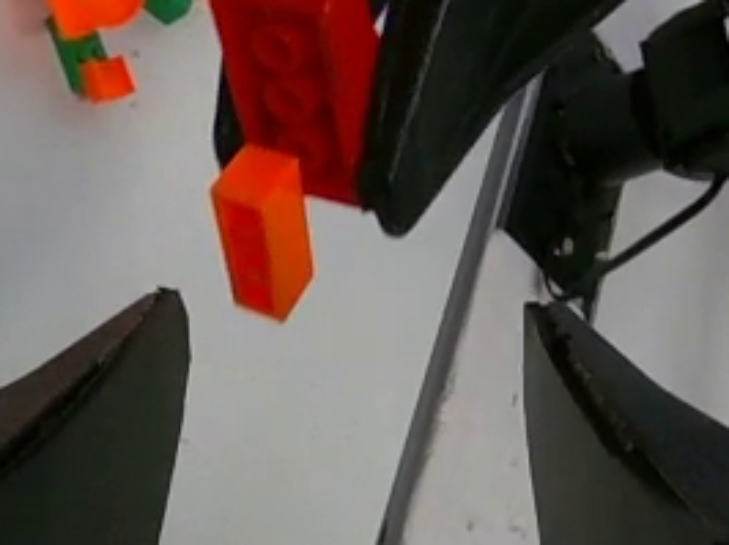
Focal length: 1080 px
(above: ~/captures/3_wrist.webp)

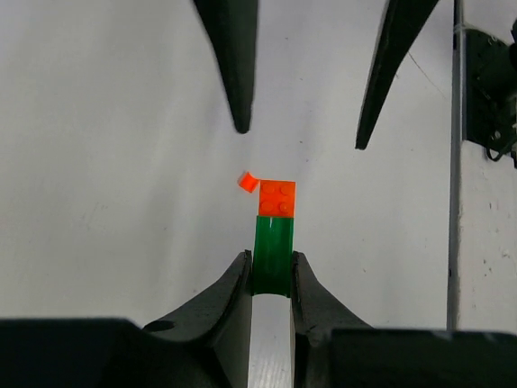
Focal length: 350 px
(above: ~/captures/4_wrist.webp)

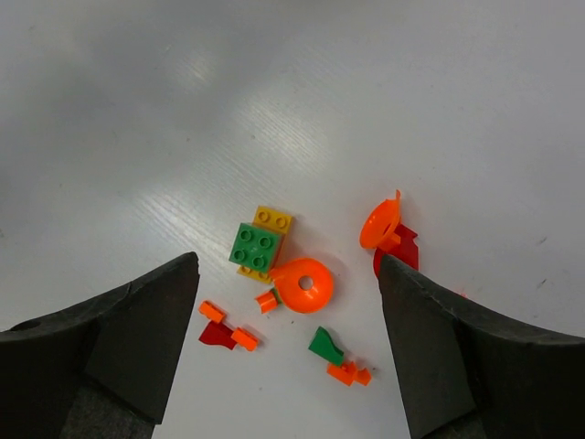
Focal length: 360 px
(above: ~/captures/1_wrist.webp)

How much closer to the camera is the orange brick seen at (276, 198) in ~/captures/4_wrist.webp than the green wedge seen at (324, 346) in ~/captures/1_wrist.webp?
15.8 cm
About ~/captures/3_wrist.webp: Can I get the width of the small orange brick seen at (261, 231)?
approximately 1.1 cm
